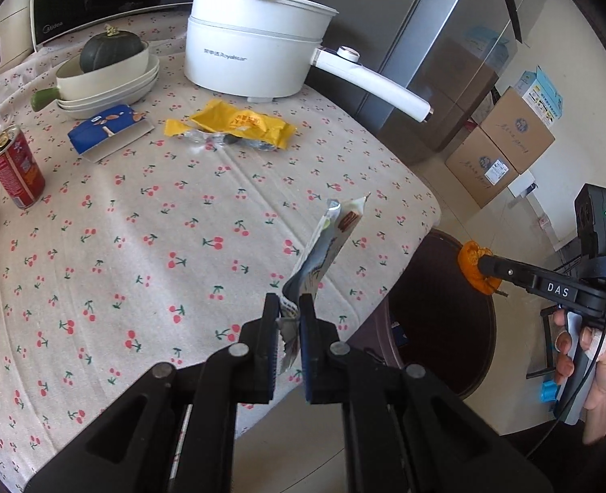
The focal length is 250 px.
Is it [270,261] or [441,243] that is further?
[441,243]

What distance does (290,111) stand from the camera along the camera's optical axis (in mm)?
345

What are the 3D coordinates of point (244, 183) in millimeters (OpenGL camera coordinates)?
(-59, 64, -241)

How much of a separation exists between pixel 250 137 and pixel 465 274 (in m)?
0.274

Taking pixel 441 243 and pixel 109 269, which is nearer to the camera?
pixel 109 269

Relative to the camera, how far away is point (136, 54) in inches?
8.05

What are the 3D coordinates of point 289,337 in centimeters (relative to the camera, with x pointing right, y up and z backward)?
(-0.6, -4.5, -11.7)

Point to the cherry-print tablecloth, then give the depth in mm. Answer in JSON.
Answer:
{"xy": [158, 227], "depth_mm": 188}

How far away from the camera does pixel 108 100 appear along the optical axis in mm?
200

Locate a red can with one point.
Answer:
[15, 171]

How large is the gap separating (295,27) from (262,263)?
30.7cm

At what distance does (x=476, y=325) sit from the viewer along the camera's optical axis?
13.62 inches

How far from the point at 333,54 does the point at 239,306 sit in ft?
1.214

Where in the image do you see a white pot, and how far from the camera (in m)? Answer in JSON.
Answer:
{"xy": [255, 54], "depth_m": 0.254}

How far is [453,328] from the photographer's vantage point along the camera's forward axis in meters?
0.395

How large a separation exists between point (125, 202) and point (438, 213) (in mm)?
403

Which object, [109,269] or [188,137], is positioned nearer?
[109,269]

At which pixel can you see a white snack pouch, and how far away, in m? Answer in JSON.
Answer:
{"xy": [327, 243], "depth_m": 0.124}

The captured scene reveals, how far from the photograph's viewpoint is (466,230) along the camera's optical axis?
912 mm

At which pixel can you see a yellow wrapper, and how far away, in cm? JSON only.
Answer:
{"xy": [239, 124], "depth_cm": 26.7}

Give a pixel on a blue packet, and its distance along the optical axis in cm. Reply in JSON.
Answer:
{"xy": [106, 128], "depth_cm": 19.0}

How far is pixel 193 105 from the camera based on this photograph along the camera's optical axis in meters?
0.287

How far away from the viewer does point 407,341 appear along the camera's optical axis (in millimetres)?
487
